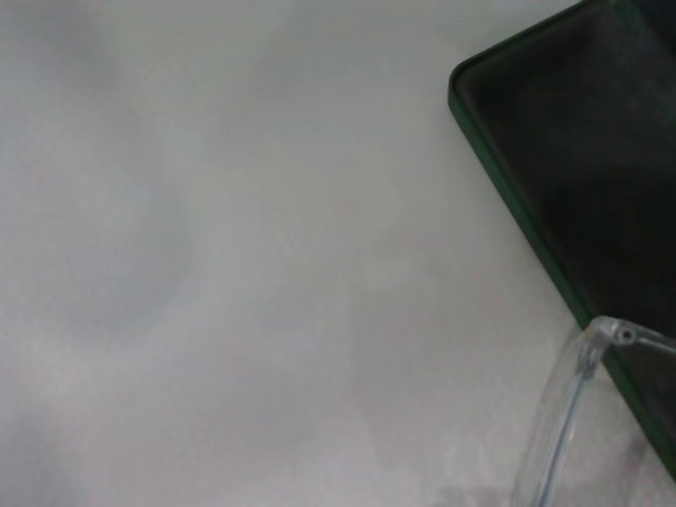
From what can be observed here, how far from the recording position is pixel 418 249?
230 millimetres

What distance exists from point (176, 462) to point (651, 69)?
8.37 inches

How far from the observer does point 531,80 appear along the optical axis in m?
0.224

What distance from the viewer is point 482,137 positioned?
0.221 meters

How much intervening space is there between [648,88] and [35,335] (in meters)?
0.236

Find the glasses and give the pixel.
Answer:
(590, 359)

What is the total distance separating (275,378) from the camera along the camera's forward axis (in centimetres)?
22.7

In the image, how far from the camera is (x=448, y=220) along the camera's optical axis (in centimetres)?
23.1

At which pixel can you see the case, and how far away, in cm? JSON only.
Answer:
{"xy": [559, 157], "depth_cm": 21.8}

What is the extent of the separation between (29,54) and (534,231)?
8.52 inches

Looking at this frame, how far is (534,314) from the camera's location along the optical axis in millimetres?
221

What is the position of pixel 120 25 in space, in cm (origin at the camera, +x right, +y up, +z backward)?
(-9.3, 9.5, -26.7)

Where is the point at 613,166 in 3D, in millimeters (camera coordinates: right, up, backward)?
(90, 30, -216)

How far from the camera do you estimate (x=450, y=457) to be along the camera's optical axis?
0.215 m

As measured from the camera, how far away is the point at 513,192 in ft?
0.709

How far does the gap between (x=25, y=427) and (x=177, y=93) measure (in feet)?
0.452
